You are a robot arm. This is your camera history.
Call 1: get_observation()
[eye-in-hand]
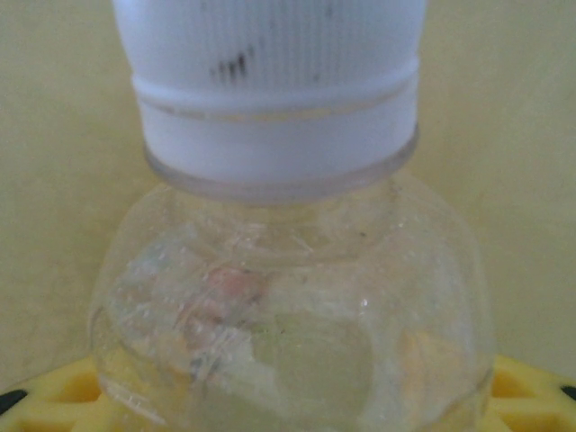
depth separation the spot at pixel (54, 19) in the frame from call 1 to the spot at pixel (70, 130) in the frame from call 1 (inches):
1.3
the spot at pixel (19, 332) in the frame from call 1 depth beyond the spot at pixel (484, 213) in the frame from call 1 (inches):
1.0
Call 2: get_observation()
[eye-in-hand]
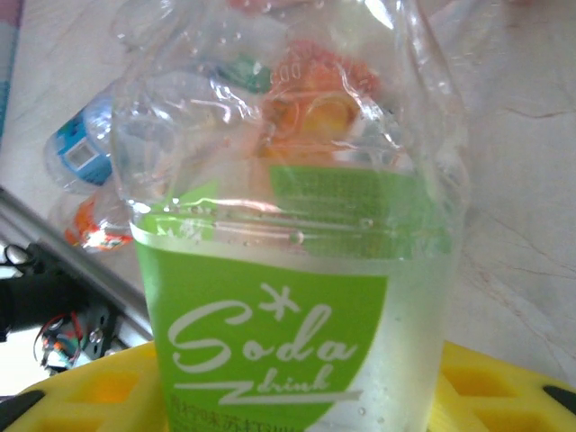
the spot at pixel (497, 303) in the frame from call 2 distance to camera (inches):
7.6
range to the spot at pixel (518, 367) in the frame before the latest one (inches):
2.7
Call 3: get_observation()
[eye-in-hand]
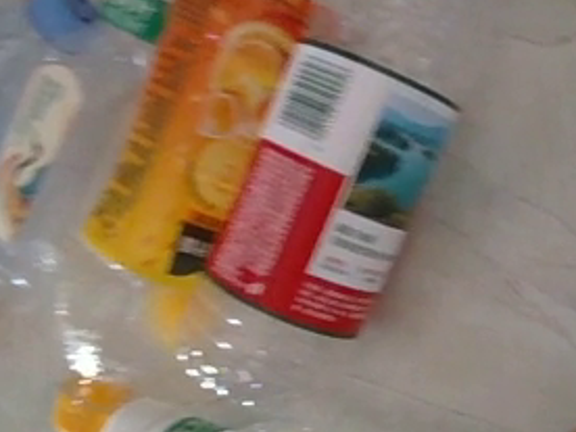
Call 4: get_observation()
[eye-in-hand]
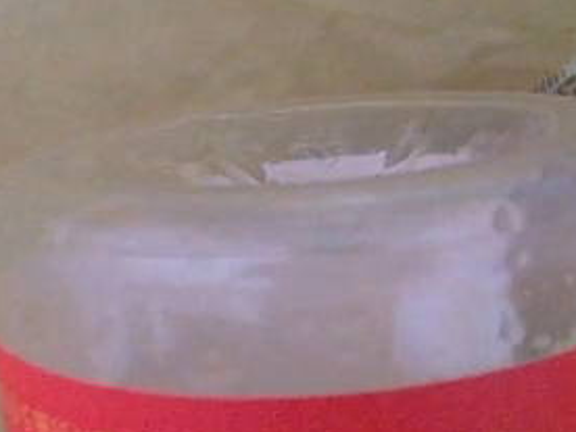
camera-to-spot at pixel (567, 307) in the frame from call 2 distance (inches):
7.0
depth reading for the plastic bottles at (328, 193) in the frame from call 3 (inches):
10.7
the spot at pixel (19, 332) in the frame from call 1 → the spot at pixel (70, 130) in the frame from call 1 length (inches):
4.3
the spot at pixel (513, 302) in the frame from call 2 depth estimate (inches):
7.5
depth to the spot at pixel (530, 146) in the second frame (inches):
7.4
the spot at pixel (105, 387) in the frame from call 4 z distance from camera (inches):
2.1
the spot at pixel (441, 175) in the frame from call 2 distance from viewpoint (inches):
7.8
